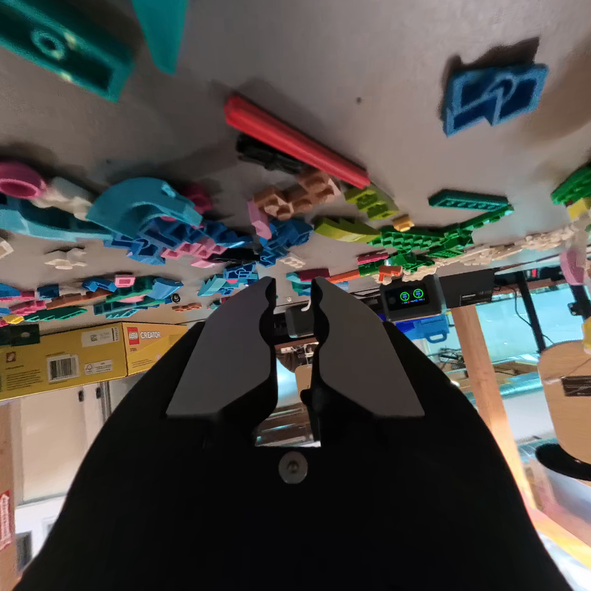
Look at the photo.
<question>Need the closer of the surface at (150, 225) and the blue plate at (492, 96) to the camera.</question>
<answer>blue plate at (492, 96)</answer>
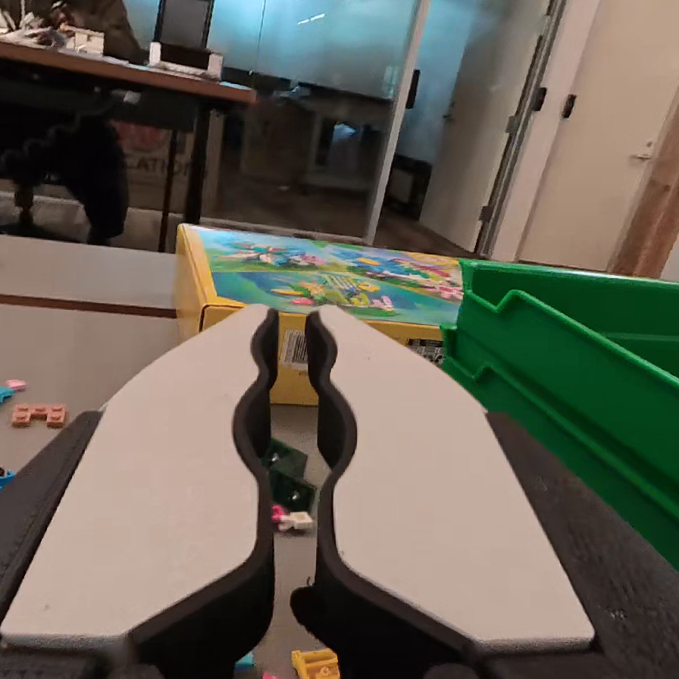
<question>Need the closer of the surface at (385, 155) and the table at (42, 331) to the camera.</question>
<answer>table at (42, 331)</answer>
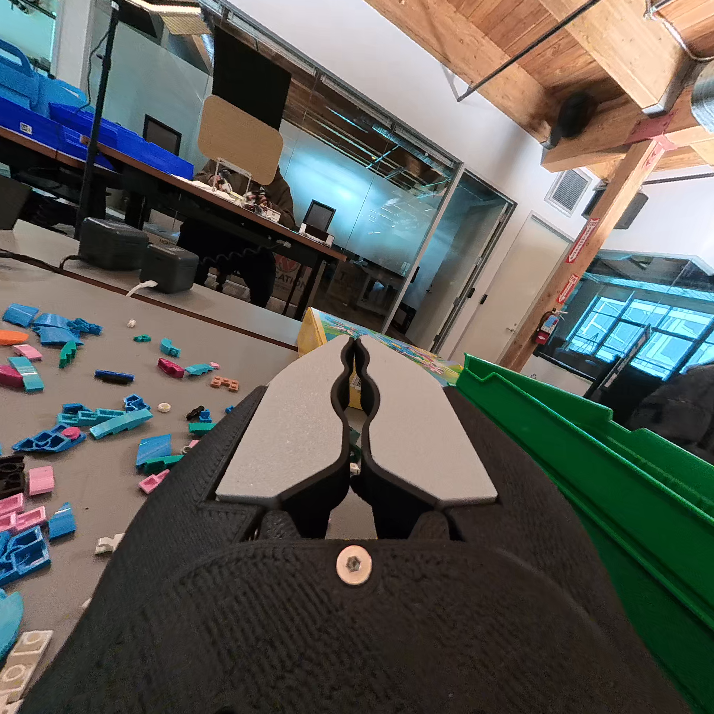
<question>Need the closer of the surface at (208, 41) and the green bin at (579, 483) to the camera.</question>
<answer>green bin at (579, 483)</answer>
